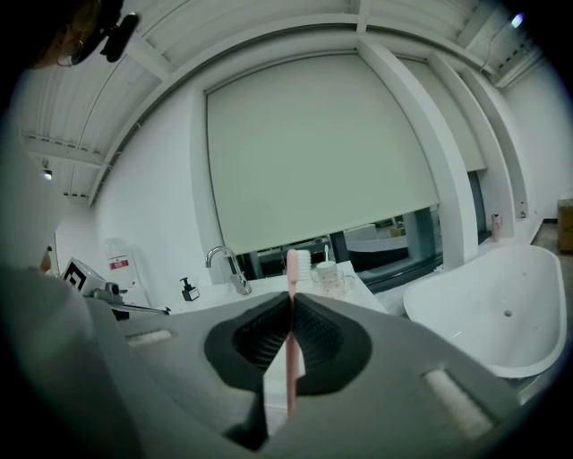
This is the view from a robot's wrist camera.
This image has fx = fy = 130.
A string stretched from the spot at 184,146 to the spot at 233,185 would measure 19 inches.
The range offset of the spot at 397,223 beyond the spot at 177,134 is 81 inches.
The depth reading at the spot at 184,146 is 30 inches.
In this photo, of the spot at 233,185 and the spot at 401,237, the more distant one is the spot at 401,237.
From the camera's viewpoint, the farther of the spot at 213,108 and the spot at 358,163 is the spot at 213,108.
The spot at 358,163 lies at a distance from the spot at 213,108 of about 53 inches.
